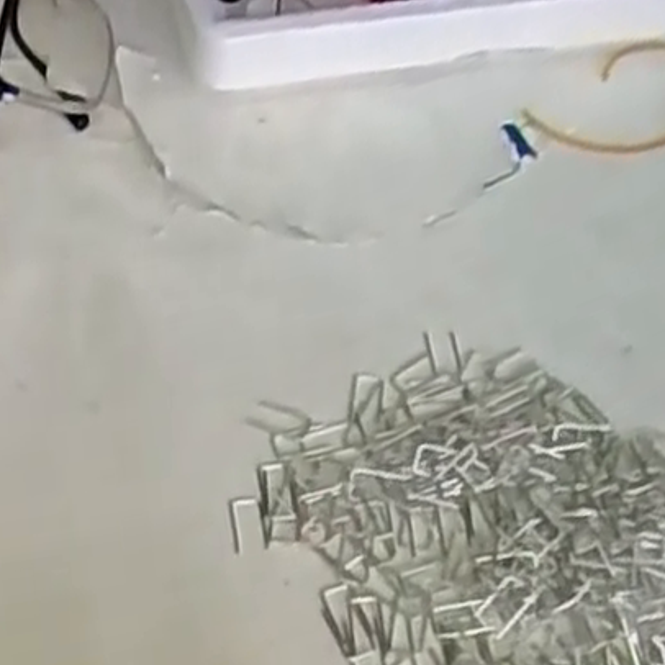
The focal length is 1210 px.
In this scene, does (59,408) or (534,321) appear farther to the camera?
(534,321)

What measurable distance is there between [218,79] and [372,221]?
0.067 meters

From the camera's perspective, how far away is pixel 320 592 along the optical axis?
0.295 metres

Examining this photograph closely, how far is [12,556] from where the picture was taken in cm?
29.2

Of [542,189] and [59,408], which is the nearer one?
[59,408]

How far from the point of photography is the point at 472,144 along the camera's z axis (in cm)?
39.1

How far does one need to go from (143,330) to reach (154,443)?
38 millimetres

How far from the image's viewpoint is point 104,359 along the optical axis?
329mm

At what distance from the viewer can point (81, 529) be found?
29.8 centimetres

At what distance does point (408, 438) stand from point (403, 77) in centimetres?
13.4

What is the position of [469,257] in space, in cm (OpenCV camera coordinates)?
(4.1, -2.2, 36.7)

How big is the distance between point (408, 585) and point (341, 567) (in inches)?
0.68

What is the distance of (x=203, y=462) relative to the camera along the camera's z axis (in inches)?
12.26

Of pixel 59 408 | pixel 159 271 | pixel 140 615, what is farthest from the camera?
pixel 159 271

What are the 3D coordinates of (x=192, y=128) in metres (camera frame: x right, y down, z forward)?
(-0.044, -0.064, 0.381)

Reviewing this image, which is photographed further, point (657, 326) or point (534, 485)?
point (657, 326)

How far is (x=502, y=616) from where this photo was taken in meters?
0.293

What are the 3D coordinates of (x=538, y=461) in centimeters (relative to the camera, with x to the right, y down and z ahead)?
(5.4, 3.4, 32.2)

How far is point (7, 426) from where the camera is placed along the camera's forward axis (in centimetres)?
31.2

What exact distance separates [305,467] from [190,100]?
0.440 feet

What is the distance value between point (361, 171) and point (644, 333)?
9.8 cm

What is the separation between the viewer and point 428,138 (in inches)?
15.33

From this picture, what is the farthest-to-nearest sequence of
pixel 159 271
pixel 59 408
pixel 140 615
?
1. pixel 159 271
2. pixel 59 408
3. pixel 140 615
